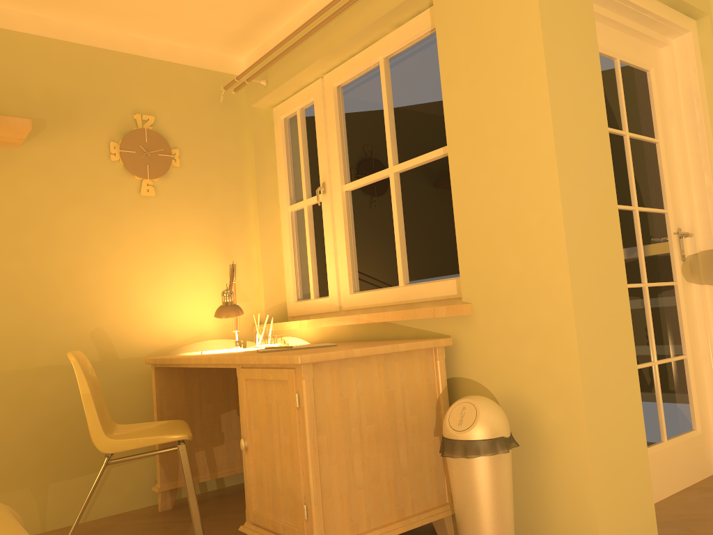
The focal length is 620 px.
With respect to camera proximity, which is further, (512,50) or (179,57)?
(179,57)

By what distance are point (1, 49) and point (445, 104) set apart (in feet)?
6.82

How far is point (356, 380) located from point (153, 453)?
851 mm

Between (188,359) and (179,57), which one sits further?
(179,57)

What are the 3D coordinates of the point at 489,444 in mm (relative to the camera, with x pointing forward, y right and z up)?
(1890, 406, -542)

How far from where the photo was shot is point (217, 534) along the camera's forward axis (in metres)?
2.50

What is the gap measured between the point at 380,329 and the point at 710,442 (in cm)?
158

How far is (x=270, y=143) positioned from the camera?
11.9 ft

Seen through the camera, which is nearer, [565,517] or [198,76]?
[565,517]

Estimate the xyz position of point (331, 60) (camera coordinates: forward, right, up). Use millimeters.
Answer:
(3046, -125, 1022)

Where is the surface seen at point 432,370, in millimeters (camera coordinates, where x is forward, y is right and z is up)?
(2278, 281, -379)

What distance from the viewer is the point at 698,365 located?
9.18 feet

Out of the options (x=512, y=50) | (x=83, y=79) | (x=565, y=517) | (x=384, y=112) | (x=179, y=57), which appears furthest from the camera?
(x=179, y=57)

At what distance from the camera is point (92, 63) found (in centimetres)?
310

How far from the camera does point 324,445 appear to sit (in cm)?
195

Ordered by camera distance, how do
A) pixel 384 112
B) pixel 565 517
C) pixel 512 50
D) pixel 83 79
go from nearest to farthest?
pixel 565 517 < pixel 512 50 < pixel 384 112 < pixel 83 79

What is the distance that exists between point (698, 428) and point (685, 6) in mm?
1891

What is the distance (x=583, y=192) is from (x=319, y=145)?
1575mm

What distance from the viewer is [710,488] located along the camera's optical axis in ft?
8.41

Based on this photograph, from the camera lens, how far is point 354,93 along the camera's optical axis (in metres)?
3.06

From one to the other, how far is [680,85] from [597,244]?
1376 millimetres

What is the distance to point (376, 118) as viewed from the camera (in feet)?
9.59

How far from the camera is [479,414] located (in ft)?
6.30
